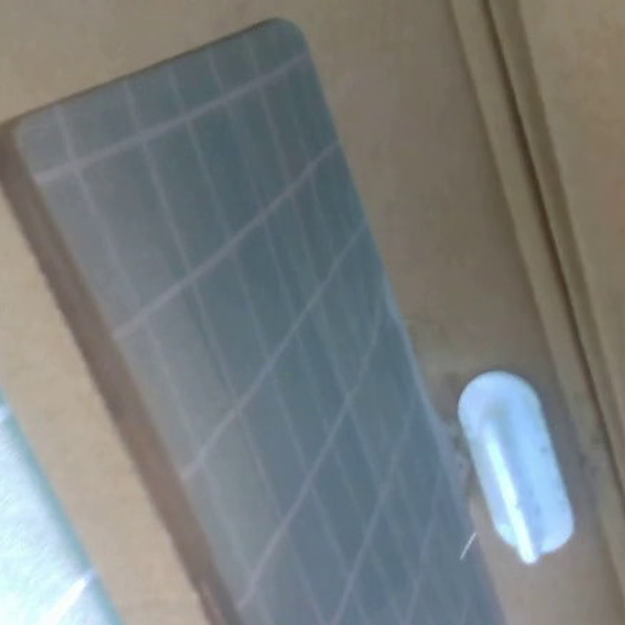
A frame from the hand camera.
With the gripper opened to 4 centimetres, will the longer white plastic knob fit between the fingers?
Options: Yes | No
Yes
How far into the scene is the longer white plastic knob, counting from the camera?
Options: 29 centimetres | 16 centimetres
16 centimetres
